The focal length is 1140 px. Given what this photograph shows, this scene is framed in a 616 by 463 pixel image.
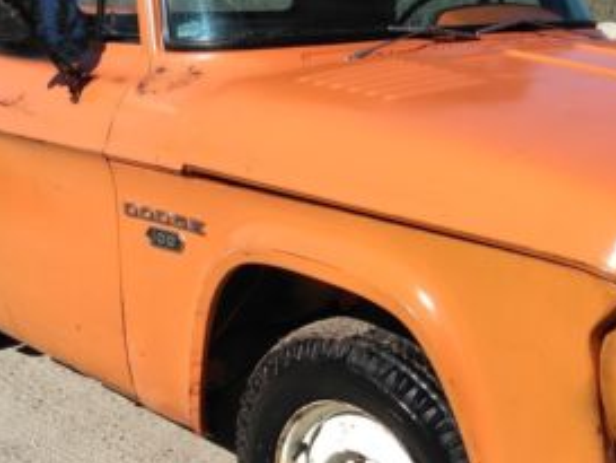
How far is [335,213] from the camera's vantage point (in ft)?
8.22

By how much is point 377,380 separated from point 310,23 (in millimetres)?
1243

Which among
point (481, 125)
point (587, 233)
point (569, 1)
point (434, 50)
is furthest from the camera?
point (569, 1)

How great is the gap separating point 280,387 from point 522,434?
767mm

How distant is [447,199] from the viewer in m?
2.22

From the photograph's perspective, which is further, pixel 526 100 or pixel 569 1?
pixel 569 1

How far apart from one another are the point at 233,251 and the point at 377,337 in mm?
441

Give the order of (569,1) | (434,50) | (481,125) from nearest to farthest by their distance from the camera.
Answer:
(481,125), (434,50), (569,1)

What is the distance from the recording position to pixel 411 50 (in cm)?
329

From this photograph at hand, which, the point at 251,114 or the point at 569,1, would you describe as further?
the point at 569,1

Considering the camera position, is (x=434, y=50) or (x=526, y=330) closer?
(x=526, y=330)

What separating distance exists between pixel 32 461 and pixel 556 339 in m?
2.45

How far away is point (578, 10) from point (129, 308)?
6.22 ft

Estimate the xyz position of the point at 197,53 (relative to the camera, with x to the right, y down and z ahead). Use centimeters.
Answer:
(-29, -47, 309)

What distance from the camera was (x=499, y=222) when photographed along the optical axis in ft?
6.95

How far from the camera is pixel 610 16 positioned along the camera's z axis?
14.0 metres

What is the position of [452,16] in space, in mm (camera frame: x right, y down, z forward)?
(448, -662, 3515)

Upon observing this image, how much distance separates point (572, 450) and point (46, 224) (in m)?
1.98

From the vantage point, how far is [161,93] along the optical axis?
3.05m

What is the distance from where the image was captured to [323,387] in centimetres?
263

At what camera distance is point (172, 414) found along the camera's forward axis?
3.21 metres

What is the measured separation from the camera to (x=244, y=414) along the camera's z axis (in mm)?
2920

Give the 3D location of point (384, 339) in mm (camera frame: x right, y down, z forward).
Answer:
(173, 243, 2536)
